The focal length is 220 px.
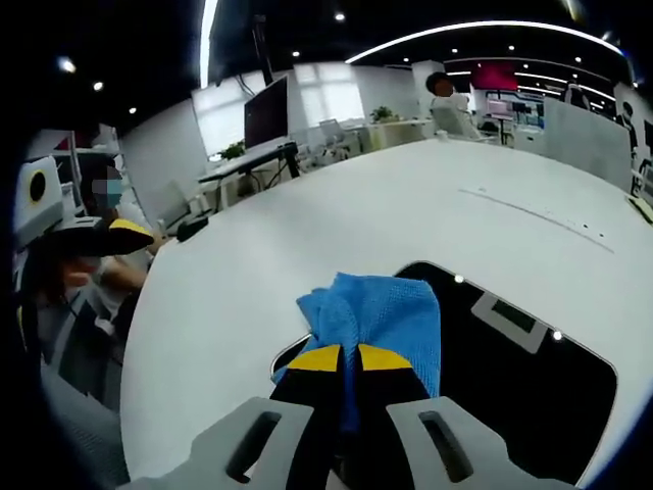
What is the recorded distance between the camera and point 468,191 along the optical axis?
303mm

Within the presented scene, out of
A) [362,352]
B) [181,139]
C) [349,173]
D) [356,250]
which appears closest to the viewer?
[362,352]

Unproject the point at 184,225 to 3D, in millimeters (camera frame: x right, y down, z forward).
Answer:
(-388, -63, 428)

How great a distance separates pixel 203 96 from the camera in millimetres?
2660

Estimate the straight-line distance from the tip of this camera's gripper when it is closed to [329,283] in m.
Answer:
0.078

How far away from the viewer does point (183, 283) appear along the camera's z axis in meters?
0.262

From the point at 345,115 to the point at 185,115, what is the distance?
3.424m

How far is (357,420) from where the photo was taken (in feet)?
0.274

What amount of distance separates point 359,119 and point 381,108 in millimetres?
961

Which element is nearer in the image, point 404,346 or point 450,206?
point 404,346

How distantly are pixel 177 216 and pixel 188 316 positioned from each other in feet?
8.222

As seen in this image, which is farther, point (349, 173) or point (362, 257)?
point (349, 173)

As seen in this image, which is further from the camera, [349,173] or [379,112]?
[379,112]

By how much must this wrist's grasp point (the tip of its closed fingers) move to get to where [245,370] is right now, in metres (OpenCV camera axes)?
(-0.083, 0.036, 0.005)

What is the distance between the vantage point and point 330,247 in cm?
25.0

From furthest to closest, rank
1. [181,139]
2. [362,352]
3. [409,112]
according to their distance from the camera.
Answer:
[409,112]
[181,139]
[362,352]

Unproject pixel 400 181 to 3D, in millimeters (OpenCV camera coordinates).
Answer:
(121, -137, 399)

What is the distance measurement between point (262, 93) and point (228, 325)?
79.5cm

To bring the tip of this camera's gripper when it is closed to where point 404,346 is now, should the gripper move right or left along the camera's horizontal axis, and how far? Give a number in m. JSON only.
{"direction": "right", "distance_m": 0.026}

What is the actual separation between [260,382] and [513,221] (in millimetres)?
321

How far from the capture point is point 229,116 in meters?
3.072

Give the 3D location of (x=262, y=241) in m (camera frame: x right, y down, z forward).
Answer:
(-0.117, -0.013, 0.309)

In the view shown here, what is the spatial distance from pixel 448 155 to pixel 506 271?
0.517 meters

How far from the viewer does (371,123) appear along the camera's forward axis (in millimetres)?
3497

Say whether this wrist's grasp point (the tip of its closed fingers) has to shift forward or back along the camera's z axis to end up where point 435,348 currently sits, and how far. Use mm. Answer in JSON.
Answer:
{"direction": "back", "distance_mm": 21}

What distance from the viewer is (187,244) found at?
1.317 ft

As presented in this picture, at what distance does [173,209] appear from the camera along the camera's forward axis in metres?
1.930
